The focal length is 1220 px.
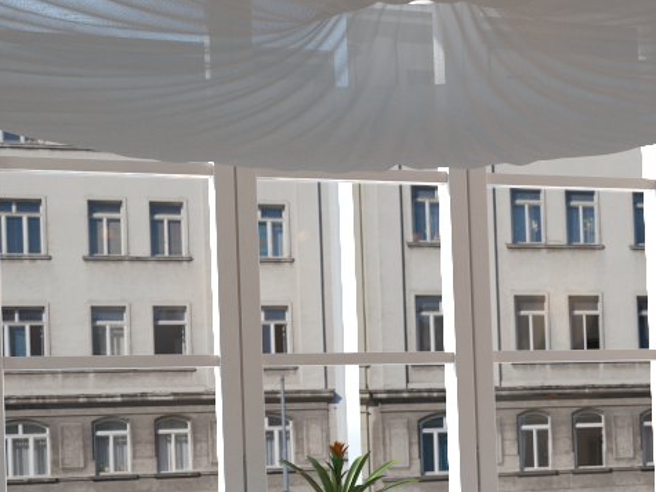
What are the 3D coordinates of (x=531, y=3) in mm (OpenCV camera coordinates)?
(159, -188, 981)

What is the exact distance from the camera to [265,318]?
189ft

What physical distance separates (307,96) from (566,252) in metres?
52.9

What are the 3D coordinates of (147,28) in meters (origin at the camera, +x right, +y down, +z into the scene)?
(-0.14, -0.17, 1.00)

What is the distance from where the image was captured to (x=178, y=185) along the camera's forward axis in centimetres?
5900

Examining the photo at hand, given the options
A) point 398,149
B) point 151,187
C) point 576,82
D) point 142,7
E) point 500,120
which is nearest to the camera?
point 142,7

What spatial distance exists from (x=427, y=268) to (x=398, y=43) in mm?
53502

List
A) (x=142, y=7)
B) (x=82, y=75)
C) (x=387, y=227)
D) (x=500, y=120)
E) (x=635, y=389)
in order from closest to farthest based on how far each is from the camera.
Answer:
(x=142, y=7) < (x=82, y=75) < (x=500, y=120) < (x=635, y=389) < (x=387, y=227)

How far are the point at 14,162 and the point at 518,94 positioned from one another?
7.75ft

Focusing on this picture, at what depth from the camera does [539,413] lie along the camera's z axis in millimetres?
52181

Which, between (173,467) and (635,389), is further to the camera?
(173,467)

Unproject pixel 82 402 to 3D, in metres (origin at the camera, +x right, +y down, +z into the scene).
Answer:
(-11.52, 7.37, 57.78)

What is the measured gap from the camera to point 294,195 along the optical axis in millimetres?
58310

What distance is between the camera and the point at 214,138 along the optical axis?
1323mm

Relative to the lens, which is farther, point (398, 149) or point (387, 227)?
point (387, 227)

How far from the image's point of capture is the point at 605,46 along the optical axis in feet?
3.56

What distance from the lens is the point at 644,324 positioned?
5162cm

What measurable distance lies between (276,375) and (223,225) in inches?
2131

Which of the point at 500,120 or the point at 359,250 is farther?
the point at 359,250

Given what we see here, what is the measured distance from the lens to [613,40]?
1.06 meters

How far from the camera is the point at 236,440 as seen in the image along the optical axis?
3360 mm

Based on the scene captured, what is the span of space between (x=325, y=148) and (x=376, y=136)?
7 centimetres

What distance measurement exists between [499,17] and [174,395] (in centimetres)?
5735
